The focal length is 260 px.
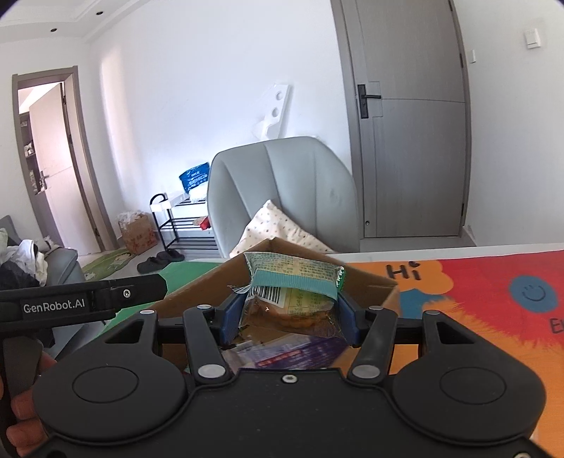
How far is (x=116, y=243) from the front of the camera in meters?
2.40

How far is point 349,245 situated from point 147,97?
206.8 centimetres

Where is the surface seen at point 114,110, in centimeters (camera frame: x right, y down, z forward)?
(-167.6, -116.6, 189.7)

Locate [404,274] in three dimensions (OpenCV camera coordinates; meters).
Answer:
(0.172, 0.062, 0.366)

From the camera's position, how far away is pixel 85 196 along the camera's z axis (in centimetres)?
211.6

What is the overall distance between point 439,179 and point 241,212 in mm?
1507

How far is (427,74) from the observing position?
133.3 cm

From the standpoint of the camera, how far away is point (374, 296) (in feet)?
0.71

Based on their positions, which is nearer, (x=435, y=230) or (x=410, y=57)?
(x=410, y=57)

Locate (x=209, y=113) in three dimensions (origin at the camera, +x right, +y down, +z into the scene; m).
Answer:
(-0.603, -0.891, 1.771)

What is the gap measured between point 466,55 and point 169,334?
2021 millimetres

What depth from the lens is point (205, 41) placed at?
4.955 ft

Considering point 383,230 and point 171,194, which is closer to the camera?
point 383,230

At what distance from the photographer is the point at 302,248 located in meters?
0.27

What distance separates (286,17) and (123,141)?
1.80 m

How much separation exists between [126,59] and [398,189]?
258.3 cm

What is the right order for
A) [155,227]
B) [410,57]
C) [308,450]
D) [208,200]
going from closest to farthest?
[308,450], [208,200], [410,57], [155,227]

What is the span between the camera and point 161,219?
219.1 cm

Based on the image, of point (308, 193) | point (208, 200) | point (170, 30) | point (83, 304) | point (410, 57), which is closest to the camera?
point (83, 304)

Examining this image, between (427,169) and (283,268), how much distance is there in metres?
1.82

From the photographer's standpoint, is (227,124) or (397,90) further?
(227,124)

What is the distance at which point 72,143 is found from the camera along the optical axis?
73.71 inches

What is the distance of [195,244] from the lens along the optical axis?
2.21 meters
